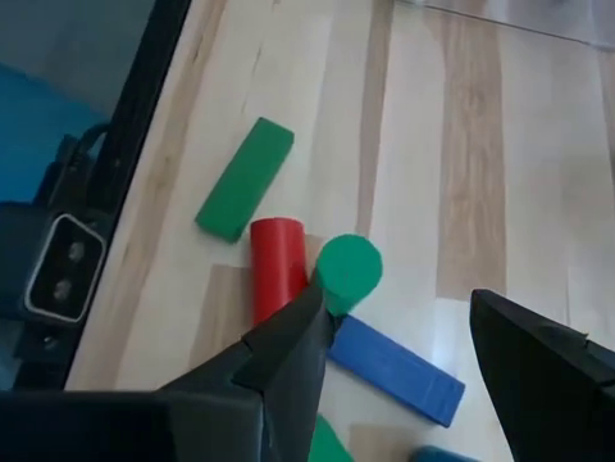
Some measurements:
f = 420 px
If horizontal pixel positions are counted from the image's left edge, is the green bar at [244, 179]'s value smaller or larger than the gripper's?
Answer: smaller
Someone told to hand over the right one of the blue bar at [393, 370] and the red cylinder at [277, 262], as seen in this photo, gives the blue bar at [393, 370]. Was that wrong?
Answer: no
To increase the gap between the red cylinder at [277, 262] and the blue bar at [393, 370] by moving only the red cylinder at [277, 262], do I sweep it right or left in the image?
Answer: left
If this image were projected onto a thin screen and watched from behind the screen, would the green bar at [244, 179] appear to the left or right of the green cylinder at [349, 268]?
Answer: right
